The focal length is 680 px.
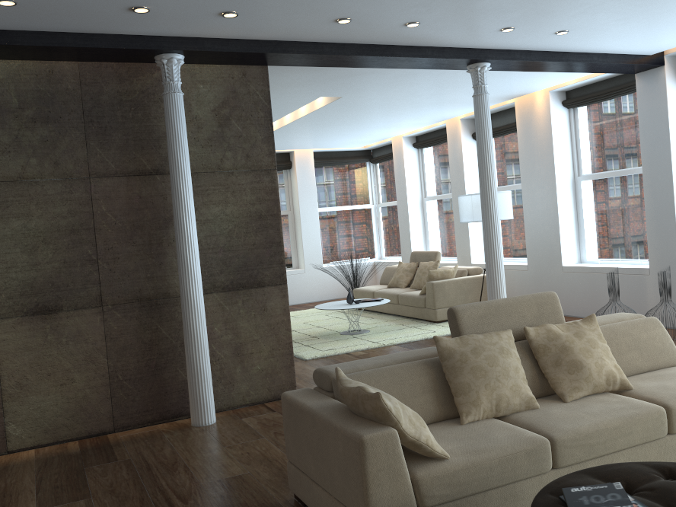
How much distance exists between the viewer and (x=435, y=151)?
1212 centimetres

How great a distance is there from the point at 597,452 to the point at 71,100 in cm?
438

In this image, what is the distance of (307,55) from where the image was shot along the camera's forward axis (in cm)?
559

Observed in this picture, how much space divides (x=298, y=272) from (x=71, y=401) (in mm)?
8148

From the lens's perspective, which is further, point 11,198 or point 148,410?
point 148,410

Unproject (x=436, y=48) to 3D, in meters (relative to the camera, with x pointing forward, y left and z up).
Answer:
(6.05, -0.89, 1.85)

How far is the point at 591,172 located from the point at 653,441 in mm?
5951

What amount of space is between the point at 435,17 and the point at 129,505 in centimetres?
399

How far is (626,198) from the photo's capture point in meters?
8.31

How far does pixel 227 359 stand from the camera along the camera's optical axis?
570 cm

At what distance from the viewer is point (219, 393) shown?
5.67 m

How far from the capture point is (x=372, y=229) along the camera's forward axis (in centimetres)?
1426

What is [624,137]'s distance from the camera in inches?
327

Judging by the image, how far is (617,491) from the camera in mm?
2513

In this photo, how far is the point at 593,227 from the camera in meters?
8.85

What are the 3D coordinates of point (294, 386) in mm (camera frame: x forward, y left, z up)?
(5949, 384, -1167)

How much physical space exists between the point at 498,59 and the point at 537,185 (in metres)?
3.29

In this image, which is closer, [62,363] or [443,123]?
[62,363]

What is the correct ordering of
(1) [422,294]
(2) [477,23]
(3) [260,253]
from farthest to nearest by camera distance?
(1) [422,294] → (3) [260,253] → (2) [477,23]

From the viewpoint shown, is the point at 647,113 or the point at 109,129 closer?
the point at 109,129

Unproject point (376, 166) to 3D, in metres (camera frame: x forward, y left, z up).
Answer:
(14.19, -0.81, 1.84)

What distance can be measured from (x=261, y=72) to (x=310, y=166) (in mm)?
7509

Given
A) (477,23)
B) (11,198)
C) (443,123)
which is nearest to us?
(11,198)
